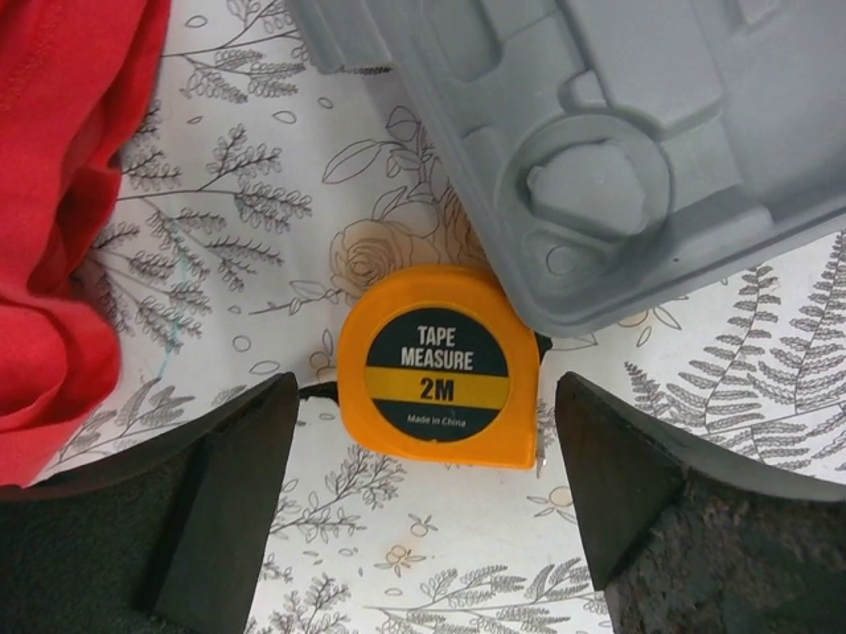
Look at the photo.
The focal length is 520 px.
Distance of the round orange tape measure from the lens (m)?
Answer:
0.144 meters
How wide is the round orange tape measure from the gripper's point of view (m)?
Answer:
0.056 meters
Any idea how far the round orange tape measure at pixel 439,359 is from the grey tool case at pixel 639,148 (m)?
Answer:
0.076 meters
